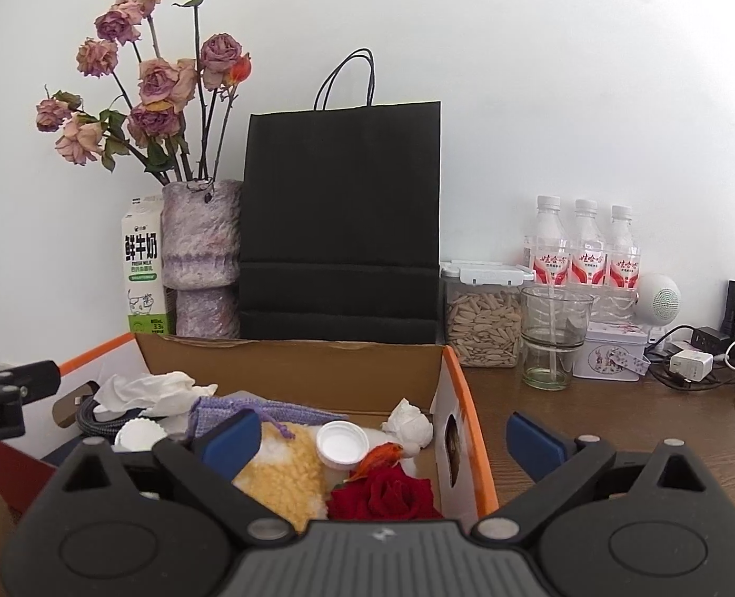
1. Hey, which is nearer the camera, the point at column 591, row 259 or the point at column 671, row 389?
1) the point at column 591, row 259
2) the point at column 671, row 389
2) the point at column 671, row 389
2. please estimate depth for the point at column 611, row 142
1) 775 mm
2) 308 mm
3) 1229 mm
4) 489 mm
4) 489 mm
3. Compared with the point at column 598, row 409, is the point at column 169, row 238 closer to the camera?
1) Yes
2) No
2) No
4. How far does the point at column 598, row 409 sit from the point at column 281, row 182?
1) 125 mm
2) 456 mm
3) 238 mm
2) 456 mm
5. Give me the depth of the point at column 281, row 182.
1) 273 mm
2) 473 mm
2) 473 mm
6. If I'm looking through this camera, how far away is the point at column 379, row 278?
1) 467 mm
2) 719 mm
1) 467 mm
